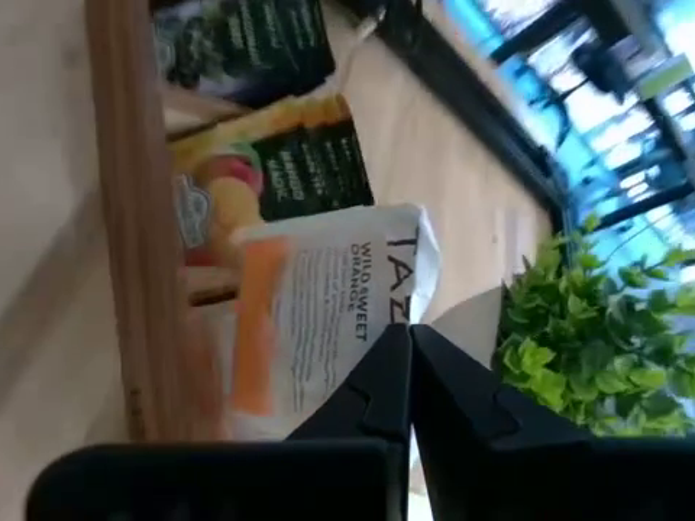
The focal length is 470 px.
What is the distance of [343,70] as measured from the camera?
1.199 feet

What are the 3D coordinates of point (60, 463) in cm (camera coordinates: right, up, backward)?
(-2.1, -1.5, -3.6)

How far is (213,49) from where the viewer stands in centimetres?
20.7

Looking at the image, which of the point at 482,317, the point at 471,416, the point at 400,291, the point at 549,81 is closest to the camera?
the point at 471,416

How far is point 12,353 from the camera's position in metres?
0.166

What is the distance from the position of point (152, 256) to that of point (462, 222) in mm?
288

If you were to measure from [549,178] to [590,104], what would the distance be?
10.793 feet

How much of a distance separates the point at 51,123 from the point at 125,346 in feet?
0.326

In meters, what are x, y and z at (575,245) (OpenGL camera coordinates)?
(0.121, 0.008, -0.242)

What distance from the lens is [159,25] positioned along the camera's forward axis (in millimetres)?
214

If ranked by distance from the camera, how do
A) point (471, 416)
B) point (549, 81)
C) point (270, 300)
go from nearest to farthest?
point (471, 416)
point (270, 300)
point (549, 81)

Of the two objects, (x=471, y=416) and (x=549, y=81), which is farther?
(x=549, y=81)

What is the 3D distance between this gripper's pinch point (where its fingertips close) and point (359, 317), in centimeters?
2.7

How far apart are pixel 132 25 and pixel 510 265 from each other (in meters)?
0.359

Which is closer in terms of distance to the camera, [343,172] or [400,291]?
[400,291]

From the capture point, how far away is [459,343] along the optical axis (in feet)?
0.891

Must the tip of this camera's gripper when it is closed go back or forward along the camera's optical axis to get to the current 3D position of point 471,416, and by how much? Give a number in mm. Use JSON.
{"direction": "back", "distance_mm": 46}

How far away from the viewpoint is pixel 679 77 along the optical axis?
1.891 m

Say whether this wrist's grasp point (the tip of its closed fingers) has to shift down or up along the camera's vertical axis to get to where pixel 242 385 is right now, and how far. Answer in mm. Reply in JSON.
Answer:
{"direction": "down", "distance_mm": 21}

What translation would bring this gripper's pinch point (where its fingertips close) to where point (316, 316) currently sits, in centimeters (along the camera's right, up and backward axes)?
(-2.5, 0.2, -3.1)

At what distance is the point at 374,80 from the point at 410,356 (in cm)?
34.7

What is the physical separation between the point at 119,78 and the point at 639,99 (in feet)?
7.684

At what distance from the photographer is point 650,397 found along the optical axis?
0.200m

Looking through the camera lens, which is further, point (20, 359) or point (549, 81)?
point (549, 81)

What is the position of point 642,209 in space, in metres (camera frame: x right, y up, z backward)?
(1.853, 0.323, -2.848)

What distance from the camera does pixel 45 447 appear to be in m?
0.163

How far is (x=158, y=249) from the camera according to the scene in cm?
18.7
